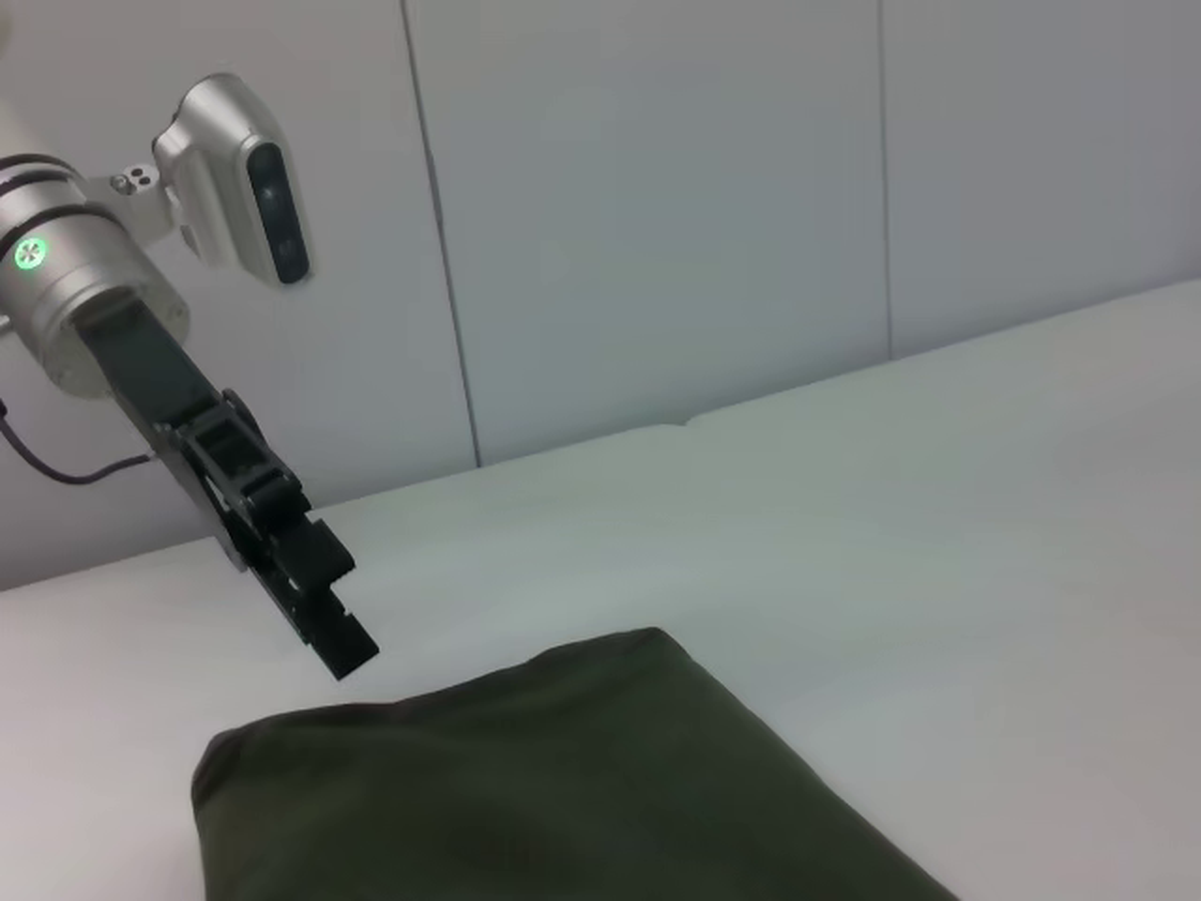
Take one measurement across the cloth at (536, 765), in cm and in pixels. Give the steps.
Physical size ≈ 25.8 cm
Endpoints: (199, 765), (807, 765)
Apparent size = 807 - 199 = 608 px
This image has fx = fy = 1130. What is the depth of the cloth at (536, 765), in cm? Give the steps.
Distance = focal length × physical size / apparent size = 1130 × 25.8 / 608 = 48.0 cm
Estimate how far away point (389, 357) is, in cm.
83.5
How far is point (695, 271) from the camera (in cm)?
91.7
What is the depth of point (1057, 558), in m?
0.585
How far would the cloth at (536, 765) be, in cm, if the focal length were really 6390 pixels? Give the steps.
Distance = focal length × physical size / apparent size = 6390 × 25.8 / 608 = 271.2 cm
